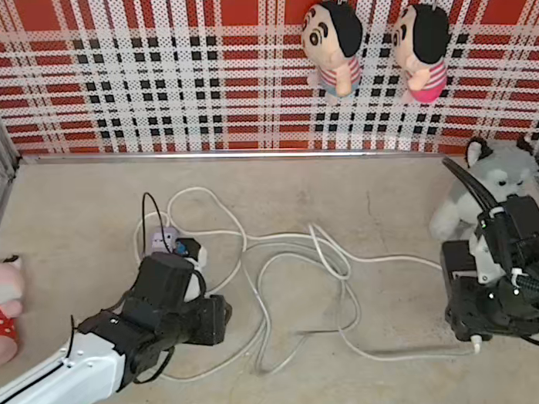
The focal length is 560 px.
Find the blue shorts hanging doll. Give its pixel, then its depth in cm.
(331, 34), 92.6 cm
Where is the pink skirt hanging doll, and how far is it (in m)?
(421, 39), 0.942 m
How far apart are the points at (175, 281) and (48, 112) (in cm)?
67.9
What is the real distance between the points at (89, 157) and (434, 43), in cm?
77.3
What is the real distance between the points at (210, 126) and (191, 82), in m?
0.128
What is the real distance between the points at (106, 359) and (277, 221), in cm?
61.4
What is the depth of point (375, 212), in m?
1.146
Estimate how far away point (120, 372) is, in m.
0.595
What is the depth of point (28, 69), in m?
1.103
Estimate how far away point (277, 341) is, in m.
0.963
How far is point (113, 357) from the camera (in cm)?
58.6
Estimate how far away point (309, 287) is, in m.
1.021
